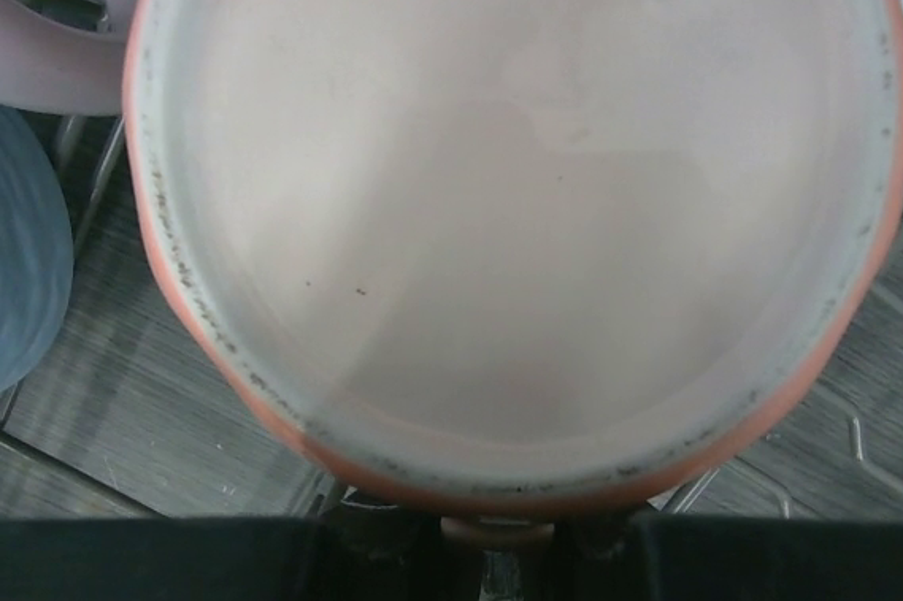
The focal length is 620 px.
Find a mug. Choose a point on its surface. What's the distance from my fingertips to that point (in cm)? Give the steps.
Where the fingertips would meet: pixel (499, 420), depth ≈ 14.9 cm
Mug: pixel (516, 237), depth ≈ 7.9 cm
Ahead = object depth − fingertip depth = 7.9 − 14.9 = -7.0 cm
Right of the fingertips ≈ 0.3 cm
Down from the fingertips ≈ -3.1 cm
Distance = √(ahead² + right² + down²) = √((-7.0)² + 0.3² + (-3.1)²) = 7.7 cm
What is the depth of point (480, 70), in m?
0.081
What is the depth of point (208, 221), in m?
0.081
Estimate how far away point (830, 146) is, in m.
0.080
